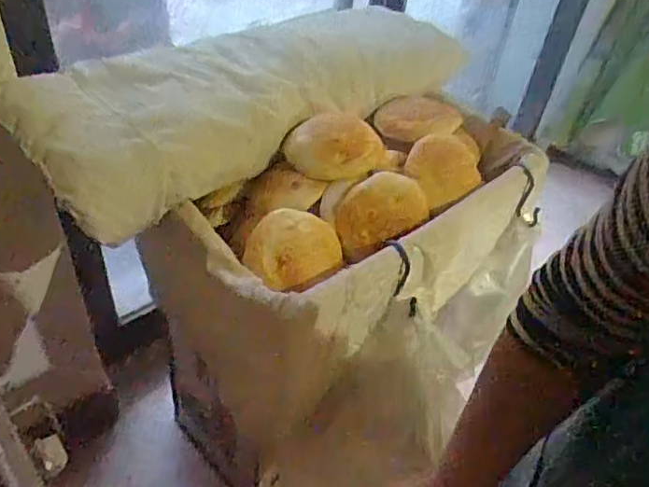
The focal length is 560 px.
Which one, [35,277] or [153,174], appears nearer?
[153,174]

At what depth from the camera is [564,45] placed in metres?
2.366

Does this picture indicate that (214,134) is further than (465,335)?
No

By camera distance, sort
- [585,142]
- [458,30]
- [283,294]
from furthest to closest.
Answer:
[458,30], [585,142], [283,294]

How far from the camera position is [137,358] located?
1313 mm

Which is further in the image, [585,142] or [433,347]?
[585,142]

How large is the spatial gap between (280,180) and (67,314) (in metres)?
0.540

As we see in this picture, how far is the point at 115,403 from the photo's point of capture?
1.249m

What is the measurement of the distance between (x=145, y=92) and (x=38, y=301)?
46.3cm

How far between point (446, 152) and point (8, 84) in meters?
0.610

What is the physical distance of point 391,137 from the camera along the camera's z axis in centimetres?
87.6

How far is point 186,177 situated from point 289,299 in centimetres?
21.3

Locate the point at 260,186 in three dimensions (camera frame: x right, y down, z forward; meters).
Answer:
(-0.092, -0.083, 0.802)

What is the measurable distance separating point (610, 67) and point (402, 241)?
202.8 centimetres

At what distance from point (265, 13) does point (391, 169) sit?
1.549ft

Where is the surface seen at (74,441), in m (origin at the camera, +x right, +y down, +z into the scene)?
(-0.522, 0.413, 1.184)

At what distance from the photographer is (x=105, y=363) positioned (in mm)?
1215

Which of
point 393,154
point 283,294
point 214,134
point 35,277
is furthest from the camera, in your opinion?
point 35,277

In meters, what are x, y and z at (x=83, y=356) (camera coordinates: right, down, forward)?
(-0.489, 0.230, 1.146)

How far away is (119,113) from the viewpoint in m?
0.711

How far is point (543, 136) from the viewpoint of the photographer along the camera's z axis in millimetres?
2649

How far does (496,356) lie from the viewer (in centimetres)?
46.7

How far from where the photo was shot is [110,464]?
1.237m
